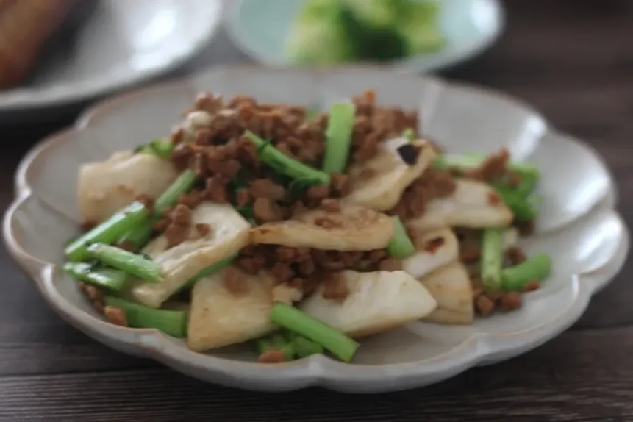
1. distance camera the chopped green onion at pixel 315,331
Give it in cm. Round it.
38 cm
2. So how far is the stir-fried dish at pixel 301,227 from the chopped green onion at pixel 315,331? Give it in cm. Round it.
4 cm
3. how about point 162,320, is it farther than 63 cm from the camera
no
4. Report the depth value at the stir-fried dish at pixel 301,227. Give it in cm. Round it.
39 cm
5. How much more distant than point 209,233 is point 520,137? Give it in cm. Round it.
10 cm
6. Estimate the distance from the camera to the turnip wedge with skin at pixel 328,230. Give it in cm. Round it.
39 cm
